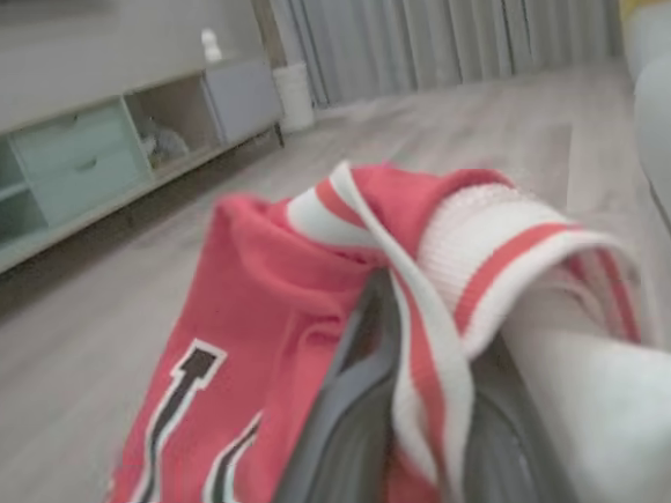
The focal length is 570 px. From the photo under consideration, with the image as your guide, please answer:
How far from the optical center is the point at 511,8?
10.676ft

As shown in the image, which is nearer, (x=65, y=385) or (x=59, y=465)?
(x=59, y=465)

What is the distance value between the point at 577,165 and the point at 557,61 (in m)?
1.924

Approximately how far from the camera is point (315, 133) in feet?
10.356

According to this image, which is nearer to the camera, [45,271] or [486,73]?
[45,271]

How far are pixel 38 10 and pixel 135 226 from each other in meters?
0.873

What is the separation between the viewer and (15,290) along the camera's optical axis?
6.427ft

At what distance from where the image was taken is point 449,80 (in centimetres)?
357.8

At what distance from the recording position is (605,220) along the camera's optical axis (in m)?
1.286

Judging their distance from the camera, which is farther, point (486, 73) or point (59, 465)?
point (486, 73)

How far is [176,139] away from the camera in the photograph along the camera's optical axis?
100.23 inches

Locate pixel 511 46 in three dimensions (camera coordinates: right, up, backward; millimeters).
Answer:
(1083, 1266, -3343)

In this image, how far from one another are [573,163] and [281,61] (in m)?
2.065

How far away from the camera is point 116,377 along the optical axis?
4.191 feet

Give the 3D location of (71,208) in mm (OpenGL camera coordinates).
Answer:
(-829, 137, -1919)

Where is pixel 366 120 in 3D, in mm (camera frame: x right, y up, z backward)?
(175, 726, -3135)

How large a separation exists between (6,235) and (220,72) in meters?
1.114

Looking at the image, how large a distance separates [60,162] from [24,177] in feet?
0.420

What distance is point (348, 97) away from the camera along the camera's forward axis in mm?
3885

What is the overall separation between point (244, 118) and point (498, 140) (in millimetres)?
1203

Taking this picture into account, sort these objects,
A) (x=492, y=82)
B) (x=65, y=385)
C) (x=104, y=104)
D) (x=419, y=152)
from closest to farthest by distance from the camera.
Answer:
1. (x=65, y=385)
2. (x=104, y=104)
3. (x=419, y=152)
4. (x=492, y=82)

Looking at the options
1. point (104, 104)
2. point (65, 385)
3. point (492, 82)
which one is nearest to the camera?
point (65, 385)

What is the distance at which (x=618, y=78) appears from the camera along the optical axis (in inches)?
103.54
